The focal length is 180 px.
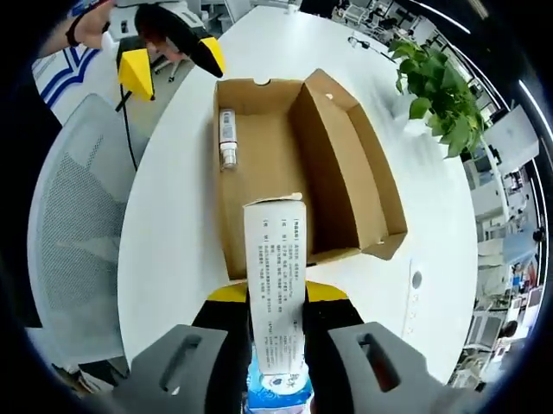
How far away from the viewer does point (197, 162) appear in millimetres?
280

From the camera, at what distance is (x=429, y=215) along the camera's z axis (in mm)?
362

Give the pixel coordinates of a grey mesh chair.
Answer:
(73, 259)

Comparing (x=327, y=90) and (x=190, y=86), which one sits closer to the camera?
(x=327, y=90)

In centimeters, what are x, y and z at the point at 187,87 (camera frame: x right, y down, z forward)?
(-21.0, -27.5, 32.7)

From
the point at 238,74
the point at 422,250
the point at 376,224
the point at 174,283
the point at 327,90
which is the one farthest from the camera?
the point at 238,74

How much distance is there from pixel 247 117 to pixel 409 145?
46.4 cm

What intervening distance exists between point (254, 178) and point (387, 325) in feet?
1.285

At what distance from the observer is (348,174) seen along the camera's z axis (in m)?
0.235

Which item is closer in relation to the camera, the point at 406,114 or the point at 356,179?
the point at 356,179

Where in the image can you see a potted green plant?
(441, 95)

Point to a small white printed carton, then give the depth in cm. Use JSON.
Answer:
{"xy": [276, 297], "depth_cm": 8.0}

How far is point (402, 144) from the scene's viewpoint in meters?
0.413

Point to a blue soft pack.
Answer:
(275,390)

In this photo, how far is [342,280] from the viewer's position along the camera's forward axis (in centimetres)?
27.1

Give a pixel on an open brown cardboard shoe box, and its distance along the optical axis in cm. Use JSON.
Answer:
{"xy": [294, 164], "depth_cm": 31.1}

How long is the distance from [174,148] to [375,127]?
0.471 metres

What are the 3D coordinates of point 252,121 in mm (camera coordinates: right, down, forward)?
(-47, -158, 322)

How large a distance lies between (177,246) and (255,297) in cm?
21.1

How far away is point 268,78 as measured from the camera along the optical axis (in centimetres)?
37.7

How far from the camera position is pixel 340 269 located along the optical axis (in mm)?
276

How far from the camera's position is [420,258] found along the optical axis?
0.319 metres
